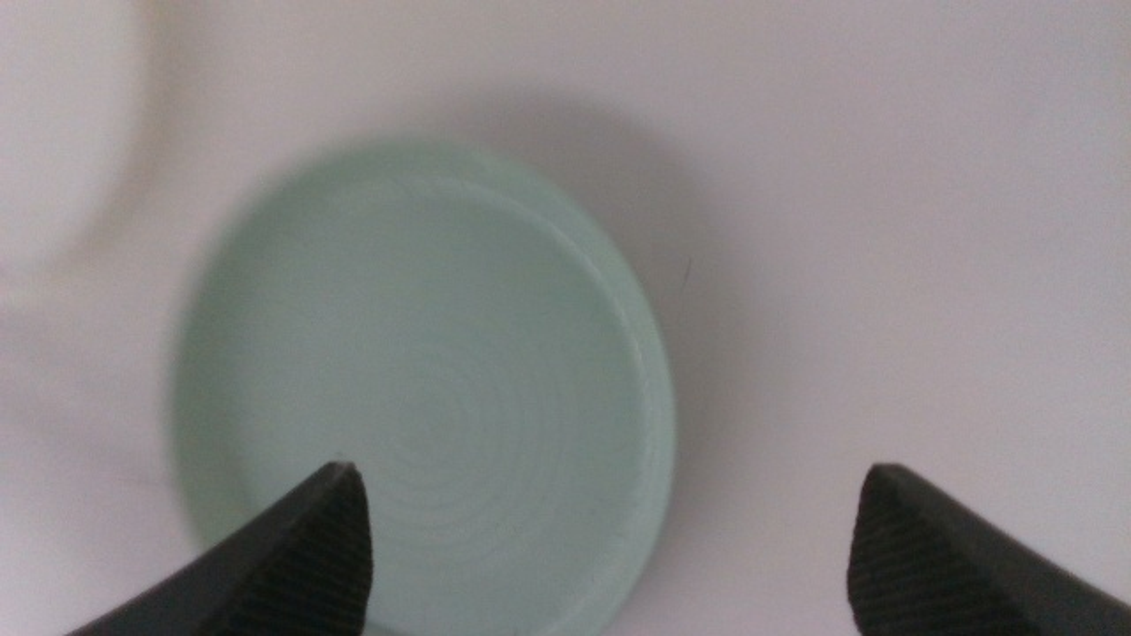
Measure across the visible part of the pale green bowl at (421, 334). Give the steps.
True size ≈ 17.9 cm
Opposite edges: (175, 388), (670, 388)
Size in pixels = 670 - 175 = 495 px
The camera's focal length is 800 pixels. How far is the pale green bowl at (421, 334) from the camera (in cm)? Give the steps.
Distance = focal length * true size / size in pixels = 800 * 17.9 / 495 = 28.9 cm
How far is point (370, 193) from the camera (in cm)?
27.8
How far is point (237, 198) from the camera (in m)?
0.297
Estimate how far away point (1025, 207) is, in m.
0.235
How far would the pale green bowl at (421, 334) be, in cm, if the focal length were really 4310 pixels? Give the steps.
Distance = focal length * true size / size in pixels = 4310 * 17.9 / 495 = 155.9 cm
